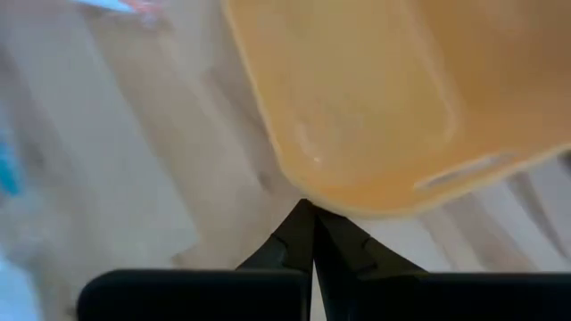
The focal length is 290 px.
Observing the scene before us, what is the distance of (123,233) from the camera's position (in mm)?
156

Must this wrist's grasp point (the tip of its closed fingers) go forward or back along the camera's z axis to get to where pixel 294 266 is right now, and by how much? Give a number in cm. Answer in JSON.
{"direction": "back", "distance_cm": 5.0}

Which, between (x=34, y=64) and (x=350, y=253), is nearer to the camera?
(x=350, y=253)

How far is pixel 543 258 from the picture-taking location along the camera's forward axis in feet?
0.577

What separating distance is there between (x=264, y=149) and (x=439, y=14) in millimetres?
146

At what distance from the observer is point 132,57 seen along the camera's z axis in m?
0.174

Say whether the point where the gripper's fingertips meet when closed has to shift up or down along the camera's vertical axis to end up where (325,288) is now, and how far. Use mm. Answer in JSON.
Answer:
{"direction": "down", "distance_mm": 19}

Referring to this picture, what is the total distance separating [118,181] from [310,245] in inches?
5.30

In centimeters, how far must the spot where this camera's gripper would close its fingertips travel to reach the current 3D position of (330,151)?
7.4

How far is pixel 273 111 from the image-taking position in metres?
0.176

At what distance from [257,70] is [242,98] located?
0.020 m

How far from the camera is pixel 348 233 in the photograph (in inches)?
3.03

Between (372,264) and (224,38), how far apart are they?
0.544 ft

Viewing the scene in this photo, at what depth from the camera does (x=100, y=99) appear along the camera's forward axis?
167 mm

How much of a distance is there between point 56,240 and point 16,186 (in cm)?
3.6

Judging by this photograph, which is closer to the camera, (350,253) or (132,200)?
(350,253)

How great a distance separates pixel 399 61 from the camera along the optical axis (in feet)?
0.620

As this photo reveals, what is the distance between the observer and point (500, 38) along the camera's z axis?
179 millimetres

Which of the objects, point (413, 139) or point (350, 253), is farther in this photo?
point (413, 139)

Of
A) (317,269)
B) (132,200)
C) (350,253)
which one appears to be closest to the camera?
(350,253)

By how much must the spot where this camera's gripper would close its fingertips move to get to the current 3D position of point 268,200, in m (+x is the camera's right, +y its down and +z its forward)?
(-0.021, 0.003, 0.057)

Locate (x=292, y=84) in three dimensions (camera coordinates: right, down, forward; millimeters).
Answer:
(4, -48, 180)

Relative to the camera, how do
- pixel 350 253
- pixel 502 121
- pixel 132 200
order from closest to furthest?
1. pixel 350 253
2. pixel 132 200
3. pixel 502 121

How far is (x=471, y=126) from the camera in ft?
0.605

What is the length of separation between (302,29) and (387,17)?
5.9cm

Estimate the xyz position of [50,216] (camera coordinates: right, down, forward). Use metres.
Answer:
(-0.126, 0.029, 0.154)

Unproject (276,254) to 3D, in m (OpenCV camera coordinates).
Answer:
(-0.002, 0.021, 0.064)
